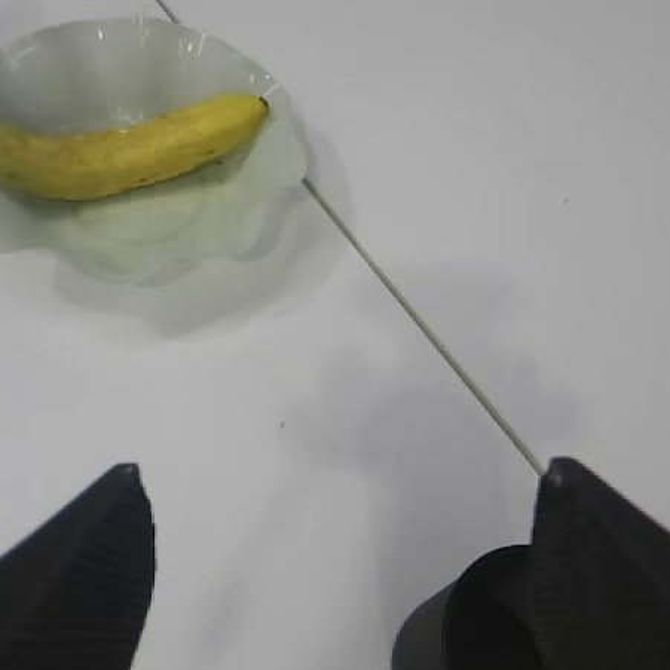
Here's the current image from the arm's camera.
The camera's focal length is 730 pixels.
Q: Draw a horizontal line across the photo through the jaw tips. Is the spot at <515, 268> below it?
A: No.
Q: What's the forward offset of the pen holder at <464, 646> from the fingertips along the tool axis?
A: Roughly 17.3 centimetres ahead of the tips.
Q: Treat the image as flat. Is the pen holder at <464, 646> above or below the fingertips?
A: In the image, the pen holder at <464, 646> is below the fingertips.
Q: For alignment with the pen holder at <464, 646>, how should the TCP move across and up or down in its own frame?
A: Move 6.6 centimetres to the right and 23.1 centimetres down.
